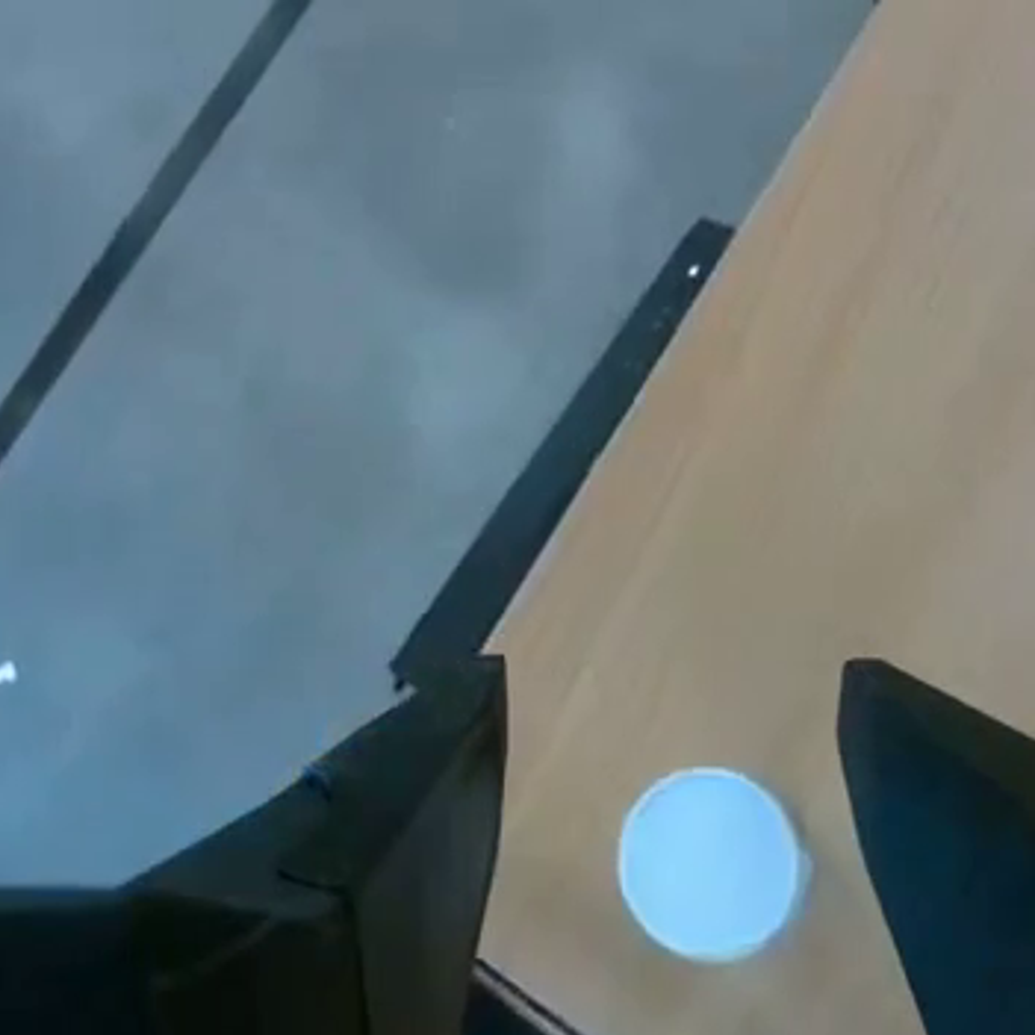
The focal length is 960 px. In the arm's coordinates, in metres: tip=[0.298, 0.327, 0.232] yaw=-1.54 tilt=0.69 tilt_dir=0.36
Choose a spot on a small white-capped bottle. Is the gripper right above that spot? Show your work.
Small white-capped bottle: pixel (715, 865)
Where the gripper would land: (775, 761)
Offset right in the picture ≈ -0.004 m
Offset up in the picture ≈ -0.019 m
Picture right, in the arm's axes = (cos(yaw), sin(yaw)) = (cos(-1.54), sin(-1.54)) = (0.031, -1.000)
Picture up, in the arm's axes = (-sin(yaw), cos(yaw)) = (1.000, 0.031)
Move = offset right × picture right + offset up × picture up = -0.004 × (0.031, -1.000) + (-0.019) × (1.000, 0.031) = (-0.019, 0.003) m
Goal = tip + move = (0.298, 0.327) + (-0.019, 0.003) = (0.279, 0.330) m
Distance to move = √((-0.019)² + 0.003²) = 0.019 m
Lined up (within 0.02 m)? 0.019 < 0.02, so yes
